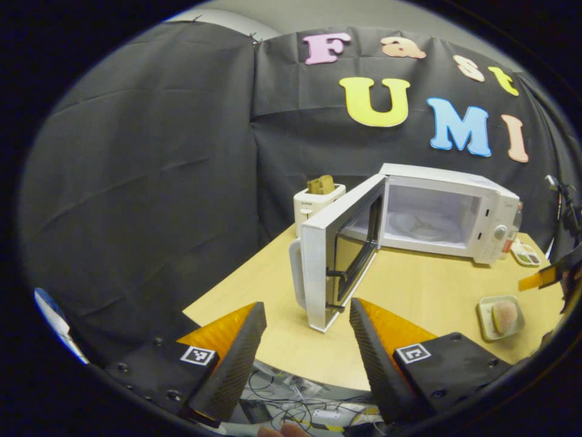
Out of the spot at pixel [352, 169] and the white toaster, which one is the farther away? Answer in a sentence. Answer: Between the white toaster and the spot at pixel [352, 169], the one that lies farther from the camera is the spot at pixel [352, 169].
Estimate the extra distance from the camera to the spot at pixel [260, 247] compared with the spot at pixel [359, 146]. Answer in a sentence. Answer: The offset in depth of the spot at pixel [260, 247] relative to the spot at pixel [359, 146] is 0.310 m.
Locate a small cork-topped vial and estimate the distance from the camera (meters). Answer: I can't see the small cork-topped vial here.
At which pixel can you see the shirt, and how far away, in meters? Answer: I can't find the shirt in this picture.
